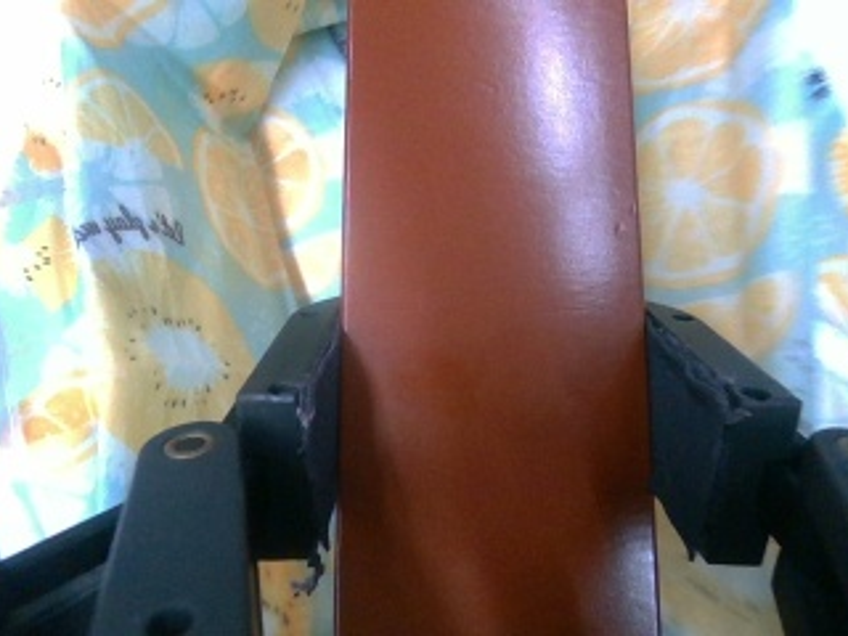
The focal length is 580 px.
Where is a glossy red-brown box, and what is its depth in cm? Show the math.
Pixel: (486, 303)
Edges: (345, 318), (642, 318)
Size in pixels = 642 − 345 = 297 px
Physical size ≈ 4.5 cm
Distance = focal length × physical size ÷ size in pixels = 580 × 4.5 ÷ 297 = 8.8 cm
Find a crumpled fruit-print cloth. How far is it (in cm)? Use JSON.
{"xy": [149, 266], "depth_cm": 12.8}
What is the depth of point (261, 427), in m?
0.067
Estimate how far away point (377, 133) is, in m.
0.092
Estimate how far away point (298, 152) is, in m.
0.200
